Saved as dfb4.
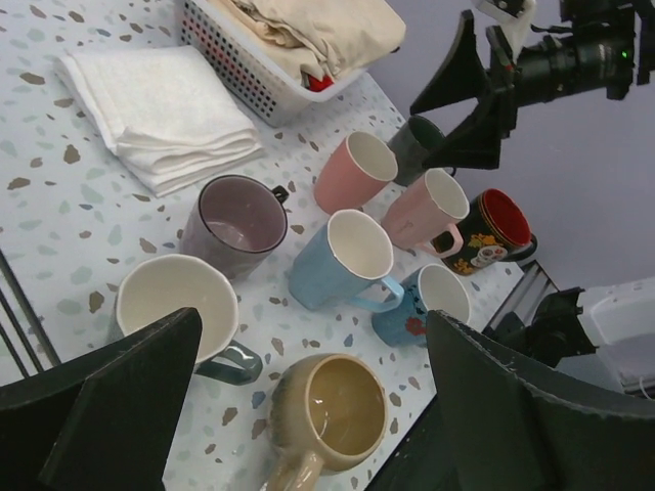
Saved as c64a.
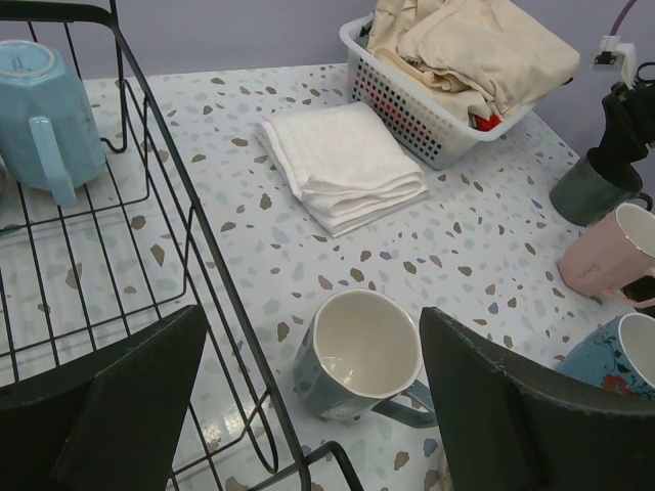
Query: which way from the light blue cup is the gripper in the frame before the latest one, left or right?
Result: Left.
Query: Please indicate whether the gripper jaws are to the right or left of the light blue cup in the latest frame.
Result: Right.
